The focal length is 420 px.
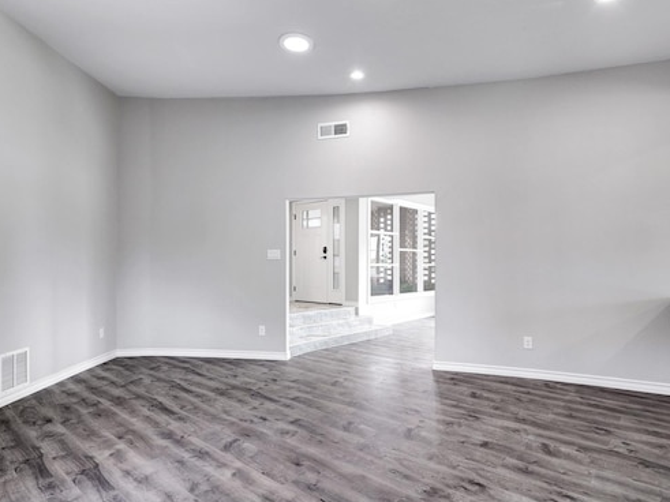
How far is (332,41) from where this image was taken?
351 cm

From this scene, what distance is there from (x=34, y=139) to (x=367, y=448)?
12.1ft

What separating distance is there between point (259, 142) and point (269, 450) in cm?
344

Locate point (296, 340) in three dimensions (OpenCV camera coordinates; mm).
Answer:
(-501, 1157, 5320)

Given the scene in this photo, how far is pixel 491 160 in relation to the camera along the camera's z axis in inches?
169

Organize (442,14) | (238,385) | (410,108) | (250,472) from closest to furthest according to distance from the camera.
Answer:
1. (250,472)
2. (442,14)
3. (238,385)
4. (410,108)

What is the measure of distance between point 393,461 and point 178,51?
368 centimetres

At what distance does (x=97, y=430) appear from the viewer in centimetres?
277

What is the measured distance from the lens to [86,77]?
4.21 meters

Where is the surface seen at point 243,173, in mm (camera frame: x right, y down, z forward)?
(-1076, -896, 4841)

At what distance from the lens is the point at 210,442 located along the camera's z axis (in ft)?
8.56

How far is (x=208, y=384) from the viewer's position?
382cm

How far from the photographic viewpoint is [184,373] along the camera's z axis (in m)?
4.15

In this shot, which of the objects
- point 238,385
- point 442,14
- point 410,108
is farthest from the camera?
point 410,108

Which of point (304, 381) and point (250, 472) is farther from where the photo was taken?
point (304, 381)

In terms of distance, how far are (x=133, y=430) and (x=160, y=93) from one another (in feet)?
11.9

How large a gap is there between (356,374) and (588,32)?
3569mm

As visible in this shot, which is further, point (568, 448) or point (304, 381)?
point (304, 381)

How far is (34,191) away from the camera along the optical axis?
3.51 m

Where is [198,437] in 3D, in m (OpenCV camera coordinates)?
(-0.91, 1.23, 2.69)

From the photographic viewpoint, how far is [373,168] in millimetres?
4621

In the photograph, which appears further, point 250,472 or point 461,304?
point 461,304

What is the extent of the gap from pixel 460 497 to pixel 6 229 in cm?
369
